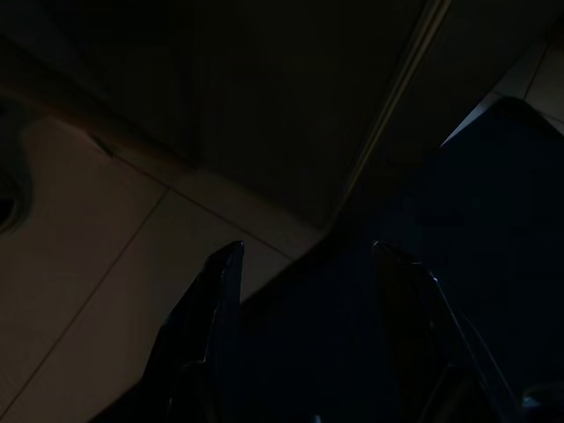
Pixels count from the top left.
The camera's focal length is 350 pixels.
Can you tell if the spot at (407, 263) is more than 0.2 m away from the camera?
no
is the spot at (237, 232) more distant from the lens than the spot at (375, 30)
yes
How much farther than the spot at (478, 33) is the spot at (414, 100) from the camera?
roughly 0.067 m
I'd like the distance from the camera to the spot at (457, 117).
roughly 0.245 m
Please tell me the depth of the spot at (68, 155) as seen from the camera.
roughly 0.818 m
I'd like to know the distance between the spot at (457, 117) and the spot at (237, 232).
roughly 0.518 m
Measure the straight-line distance from the spot at (68, 155) to the spot at (407, 263).
roughly 0.919 m
